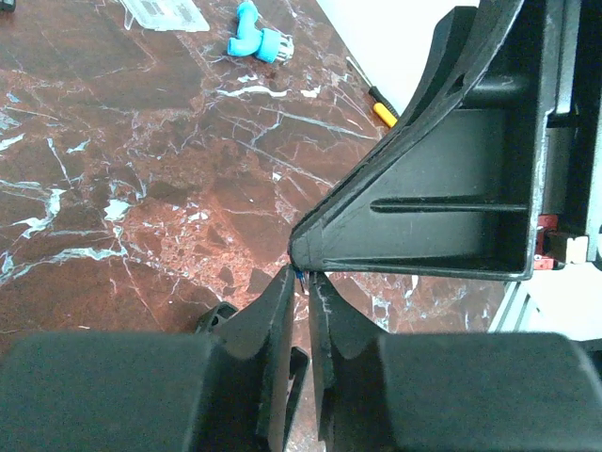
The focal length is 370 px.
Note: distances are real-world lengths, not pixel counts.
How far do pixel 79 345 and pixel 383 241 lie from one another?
0.109 m

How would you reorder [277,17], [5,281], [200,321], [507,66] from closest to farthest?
1. [507,66]
2. [5,281]
3. [200,321]
4. [277,17]

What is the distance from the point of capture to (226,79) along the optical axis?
41.7 centimetres

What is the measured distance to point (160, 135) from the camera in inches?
12.87

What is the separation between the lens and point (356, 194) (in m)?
0.126

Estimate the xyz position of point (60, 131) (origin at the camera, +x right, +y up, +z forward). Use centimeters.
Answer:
(-18.1, 7.2, 27.3)

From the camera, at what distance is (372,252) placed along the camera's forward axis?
13.1 centimetres

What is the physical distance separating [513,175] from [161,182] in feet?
0.867

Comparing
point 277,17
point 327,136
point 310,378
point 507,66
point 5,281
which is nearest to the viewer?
point 507,66

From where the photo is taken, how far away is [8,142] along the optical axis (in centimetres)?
24.8

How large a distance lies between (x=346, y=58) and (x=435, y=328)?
468 millimetres

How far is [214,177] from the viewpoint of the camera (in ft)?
1.125

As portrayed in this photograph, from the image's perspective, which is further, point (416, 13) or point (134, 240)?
point (416, 13)

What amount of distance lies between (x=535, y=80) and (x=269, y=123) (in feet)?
1.137

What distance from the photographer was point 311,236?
0.422 ft

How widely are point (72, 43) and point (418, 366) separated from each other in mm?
390

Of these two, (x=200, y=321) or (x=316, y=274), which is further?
(x=200, y=321)

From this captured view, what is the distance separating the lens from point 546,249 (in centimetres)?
11.8

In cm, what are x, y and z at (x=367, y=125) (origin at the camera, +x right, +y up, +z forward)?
(10.2, 15.8, 57.5)

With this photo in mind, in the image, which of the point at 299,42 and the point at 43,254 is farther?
the point at 299,42

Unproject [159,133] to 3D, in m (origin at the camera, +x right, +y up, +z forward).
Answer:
(-0.127, 0.084, 0.327)

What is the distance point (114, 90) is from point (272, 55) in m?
0.203

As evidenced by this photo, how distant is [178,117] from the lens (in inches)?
13.74
